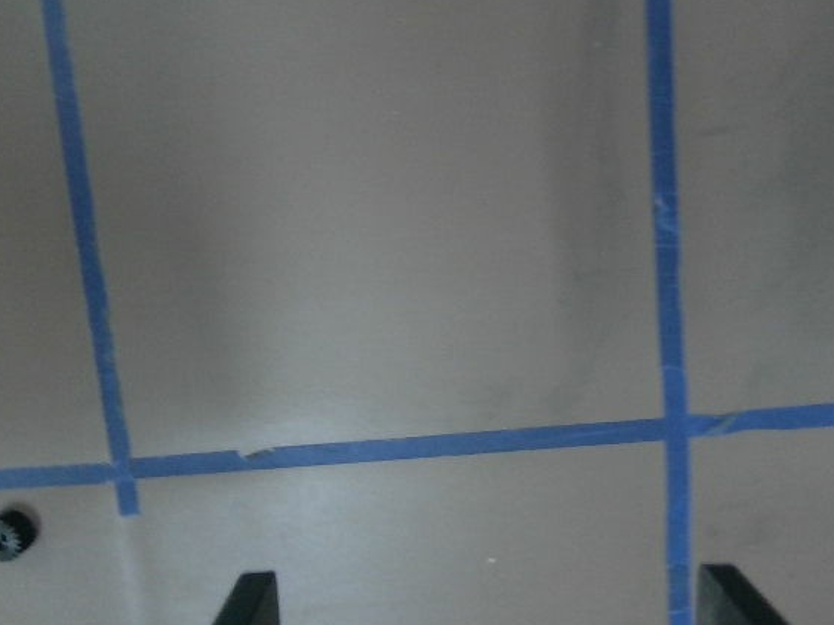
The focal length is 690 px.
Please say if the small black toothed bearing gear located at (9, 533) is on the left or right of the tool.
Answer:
Left
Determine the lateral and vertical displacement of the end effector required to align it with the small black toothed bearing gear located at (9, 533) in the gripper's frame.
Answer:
Left 20.8cm, down 5.2cm
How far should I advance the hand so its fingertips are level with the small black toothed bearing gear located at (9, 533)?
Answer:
15.2cm
